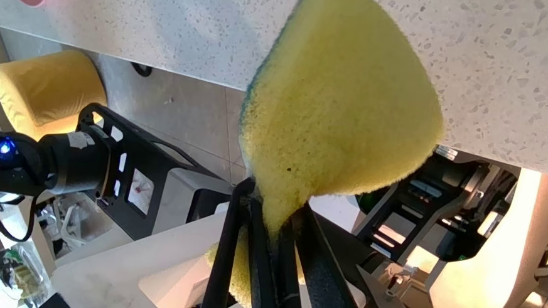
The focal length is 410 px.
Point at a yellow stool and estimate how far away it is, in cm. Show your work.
Location: (47, 84)
Opposite edges: (2, 105), (101, 82)
Size in pixels = sqrt((101 - 2)^2 + (105 - 82)^2) = 102 px
Real size: about 52.2 cm
Depth = focal length * real size / size in pixels = 410 * 52.2 / 102 = 209.8 cm
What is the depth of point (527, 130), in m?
0.219
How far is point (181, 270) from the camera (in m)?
0.342
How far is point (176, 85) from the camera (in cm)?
181.9
